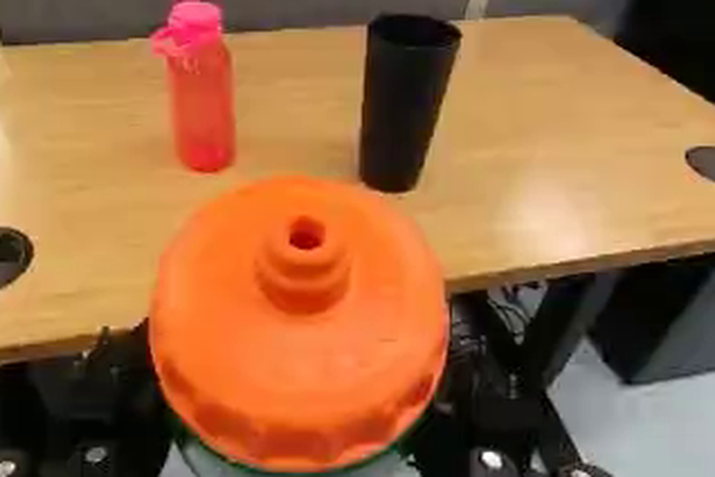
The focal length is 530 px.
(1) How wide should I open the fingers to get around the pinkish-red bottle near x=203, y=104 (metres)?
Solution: Somewhere near 0.070 metres.
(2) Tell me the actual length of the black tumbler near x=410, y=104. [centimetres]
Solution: It comes to about 18.2 centimetres.
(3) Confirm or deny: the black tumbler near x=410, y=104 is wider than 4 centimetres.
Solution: yes
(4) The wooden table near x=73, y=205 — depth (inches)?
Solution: Roughly 21.8 inches.
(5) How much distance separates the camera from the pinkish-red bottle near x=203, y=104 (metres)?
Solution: Around 0.559 metres.
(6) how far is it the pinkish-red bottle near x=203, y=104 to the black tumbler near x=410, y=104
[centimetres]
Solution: It comes to 21.2 centimetres.
